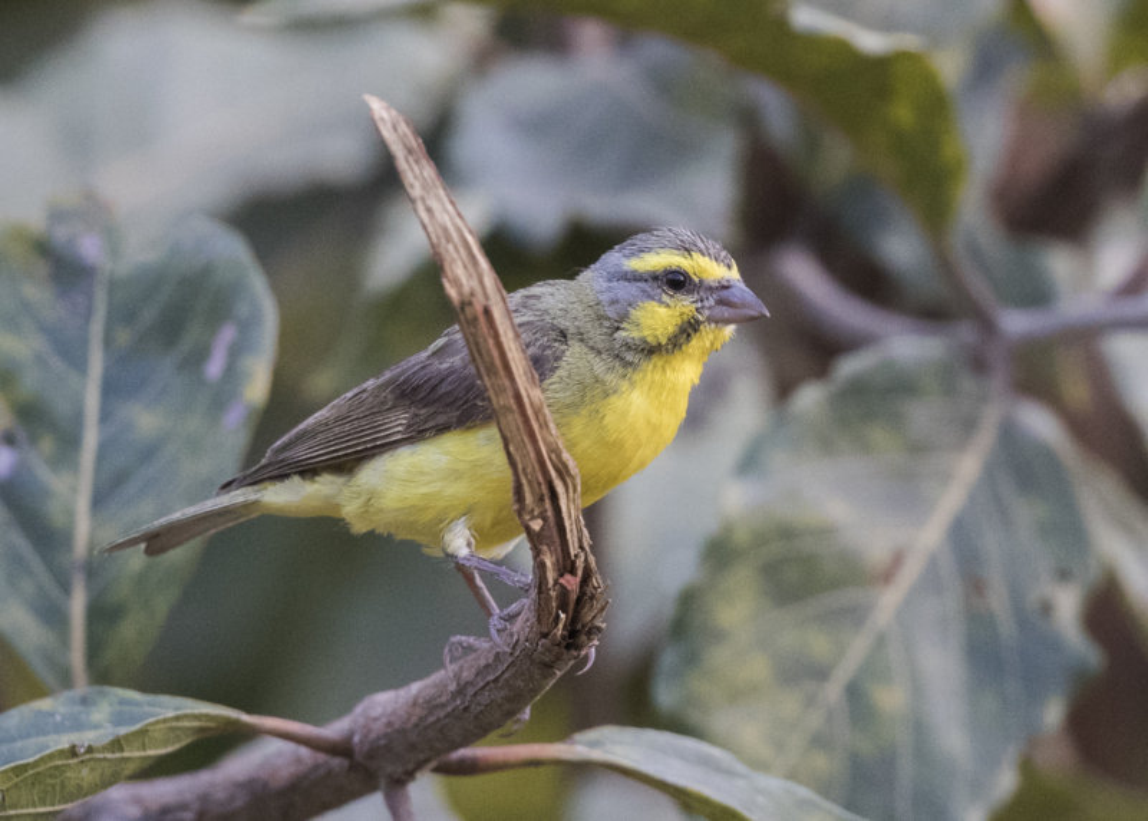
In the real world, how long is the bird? approx. 0.108 m
